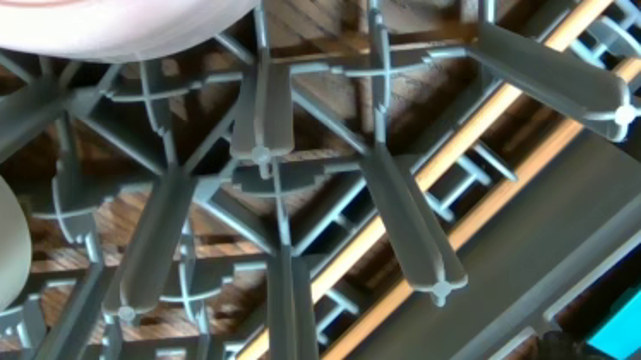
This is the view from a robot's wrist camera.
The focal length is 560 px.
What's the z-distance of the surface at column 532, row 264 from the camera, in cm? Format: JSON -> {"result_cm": 18.4}
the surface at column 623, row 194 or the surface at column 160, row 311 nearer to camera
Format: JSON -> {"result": "surface at column 623, row 194"}
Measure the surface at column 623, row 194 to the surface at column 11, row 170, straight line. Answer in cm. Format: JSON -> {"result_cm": 20.6}
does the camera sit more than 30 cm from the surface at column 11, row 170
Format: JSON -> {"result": false}
